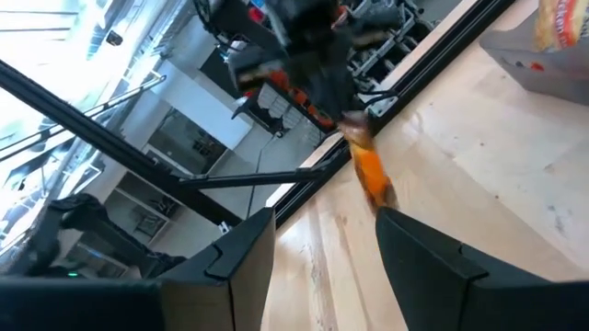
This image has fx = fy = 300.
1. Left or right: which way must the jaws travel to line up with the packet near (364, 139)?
right
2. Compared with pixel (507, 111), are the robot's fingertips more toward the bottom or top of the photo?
bottom
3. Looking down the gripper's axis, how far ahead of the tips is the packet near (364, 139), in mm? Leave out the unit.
186
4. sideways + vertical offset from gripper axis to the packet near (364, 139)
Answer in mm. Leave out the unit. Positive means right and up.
[56, -21]
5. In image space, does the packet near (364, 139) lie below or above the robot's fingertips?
above
